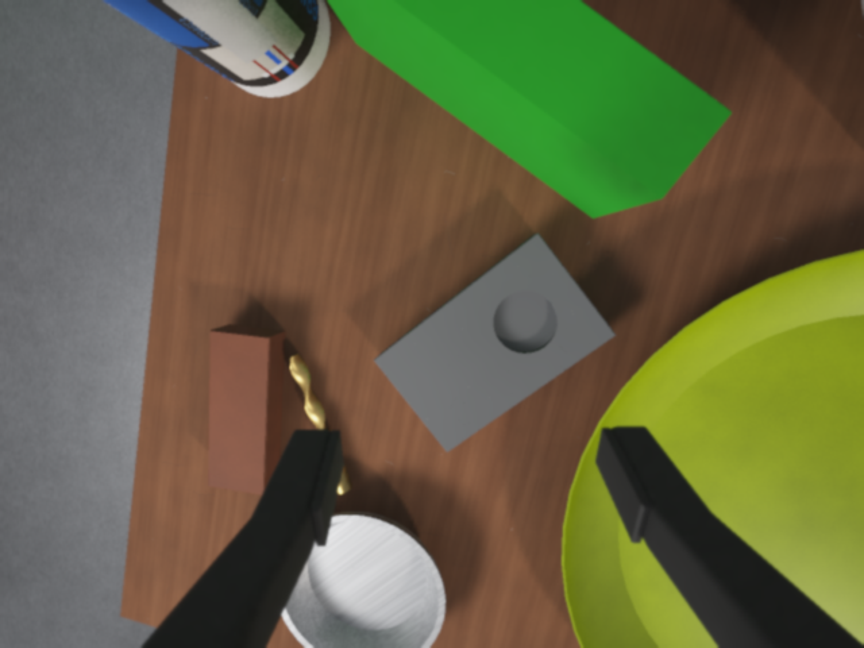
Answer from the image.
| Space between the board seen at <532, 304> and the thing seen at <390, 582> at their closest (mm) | 47 |
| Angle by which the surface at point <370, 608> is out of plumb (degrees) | 90 |
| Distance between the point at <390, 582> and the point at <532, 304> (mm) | 172 |
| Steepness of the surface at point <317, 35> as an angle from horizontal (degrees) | 90 |
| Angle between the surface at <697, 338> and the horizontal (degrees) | 35 |
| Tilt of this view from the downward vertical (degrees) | 12 |
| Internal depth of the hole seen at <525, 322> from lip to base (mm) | 4 |
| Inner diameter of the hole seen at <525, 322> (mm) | 29 |
